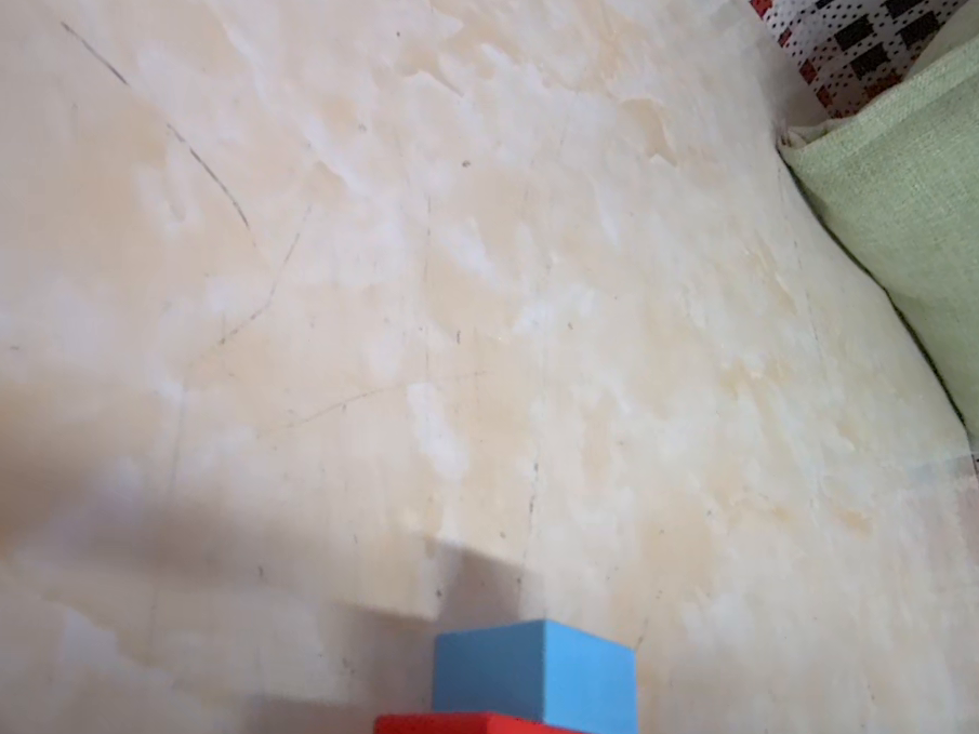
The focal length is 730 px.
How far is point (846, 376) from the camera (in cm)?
42.5
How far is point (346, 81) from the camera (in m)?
0.189
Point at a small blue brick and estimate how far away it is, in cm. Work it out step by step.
Position in the image: (543, 674)
Edges: (435, 657), (637, 689)
Apparent size = sqrt((637 - 435)^2 + (689 - 657)^2) = 205 px
Actual size ≈ 4.4 cm
Depth = focal length * actual size / apparent size = 730 * 4.4 / 205 = 15.7 cm
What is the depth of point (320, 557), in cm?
15.0
